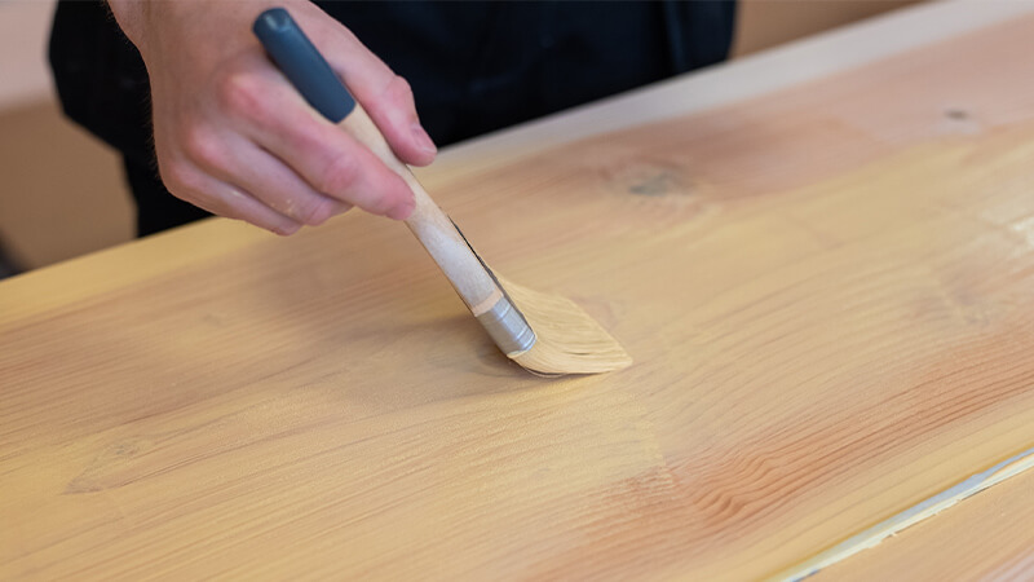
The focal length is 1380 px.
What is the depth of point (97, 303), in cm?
68.0
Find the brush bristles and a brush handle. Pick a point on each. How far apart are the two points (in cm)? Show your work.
Brush bristles: at (564, 336), depth ≈ 63.0 cm
Brush handle: at (371, 137), depth ≈ 55.7 cm
Offset across the image ≈ 11.5 cm
Depth offset = 63.0 - 55.7 = 7.3 cm
Distance = sqrt(offset across the image^2 + depth offset^2) = sqrt(11.5^2 + 7.3^2) = 13.6 cm
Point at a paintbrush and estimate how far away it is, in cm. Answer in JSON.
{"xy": [482, 292], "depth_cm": 59.6}
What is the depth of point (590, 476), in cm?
57.8
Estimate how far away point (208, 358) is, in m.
0.645
